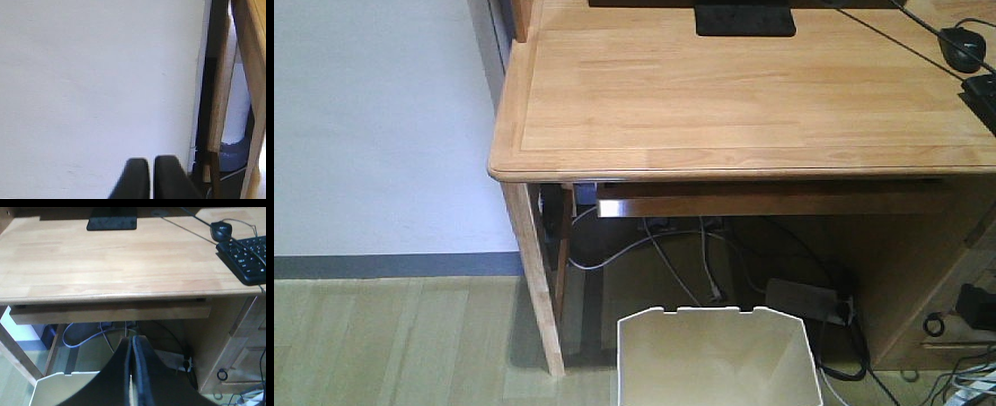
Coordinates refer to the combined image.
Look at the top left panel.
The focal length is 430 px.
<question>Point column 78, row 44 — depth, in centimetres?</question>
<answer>roughly 82.6 centimetres</answer>
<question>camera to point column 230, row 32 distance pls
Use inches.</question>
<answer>roughly 38.6 inches</answer>
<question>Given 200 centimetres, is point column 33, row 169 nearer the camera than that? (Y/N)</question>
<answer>Y</answer>
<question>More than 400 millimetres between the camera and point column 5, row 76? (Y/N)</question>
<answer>Y</answer>
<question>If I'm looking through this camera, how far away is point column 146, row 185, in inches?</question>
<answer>roughly 3.9 inches</answer>
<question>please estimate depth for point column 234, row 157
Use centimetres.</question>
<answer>roughly 129.8 centimetres</answer>
